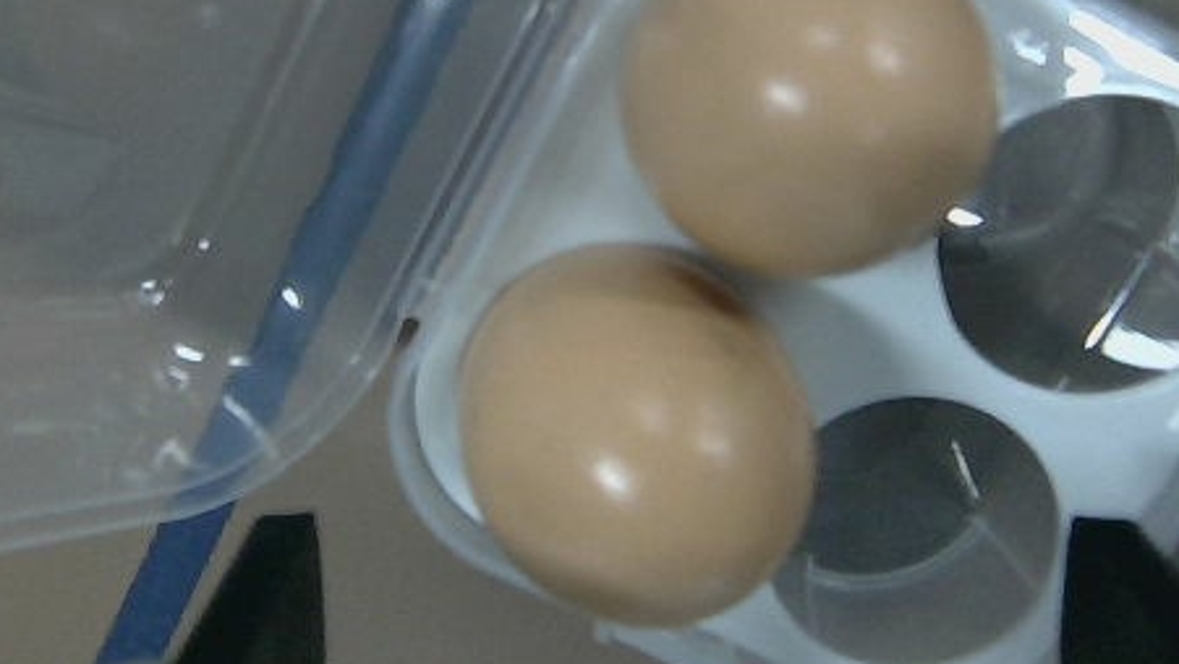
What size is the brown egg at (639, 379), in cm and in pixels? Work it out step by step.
True size ~ 4.3 cm
Opposite edges: (639, 247), (639, 623)
Size in the image = 623 - 247 = 376 px
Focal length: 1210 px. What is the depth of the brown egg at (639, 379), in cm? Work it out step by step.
Depth = focal length * true size / size in the image = 1210 * 4.3 / 376 = 13.8 cm
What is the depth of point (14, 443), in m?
0.198
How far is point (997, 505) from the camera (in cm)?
17.6
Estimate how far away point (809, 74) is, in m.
0.122
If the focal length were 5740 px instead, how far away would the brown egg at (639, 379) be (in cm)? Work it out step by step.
Depth = focal length * true size / size in the image = 5740 * 4.3 / 376 = 65.6 cm
